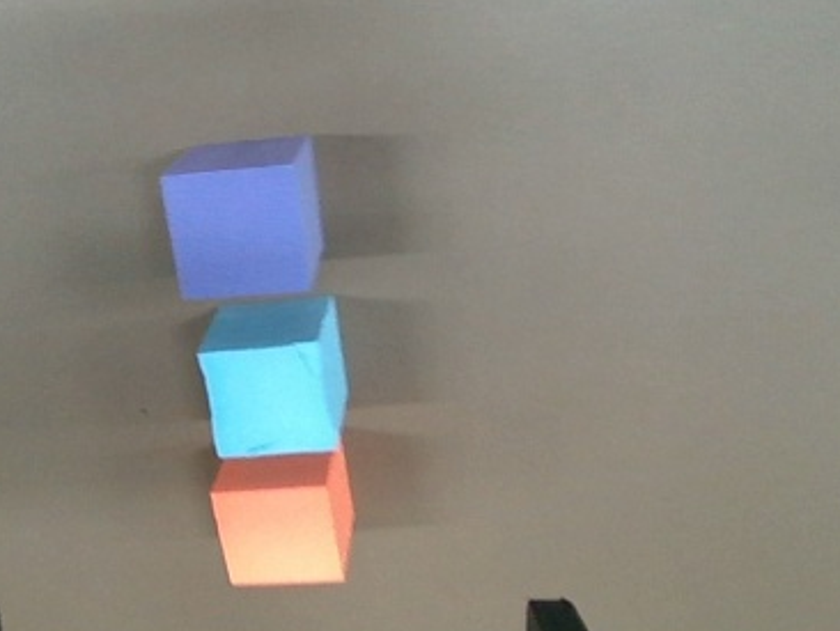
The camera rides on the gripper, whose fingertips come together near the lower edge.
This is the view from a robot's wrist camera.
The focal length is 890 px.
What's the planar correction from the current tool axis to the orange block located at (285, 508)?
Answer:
0.7 centimeters left and 8.4 centimeters down
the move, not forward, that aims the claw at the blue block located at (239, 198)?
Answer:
2.4 centimeters left and 7.4 centimeters up
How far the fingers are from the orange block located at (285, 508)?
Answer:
29.7 centimeters
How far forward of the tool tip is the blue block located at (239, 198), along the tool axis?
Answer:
23.7 centimeters
